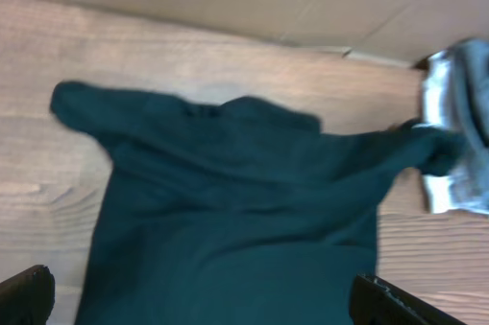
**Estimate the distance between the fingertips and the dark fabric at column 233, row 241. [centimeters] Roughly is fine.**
approximately 35 centimeters

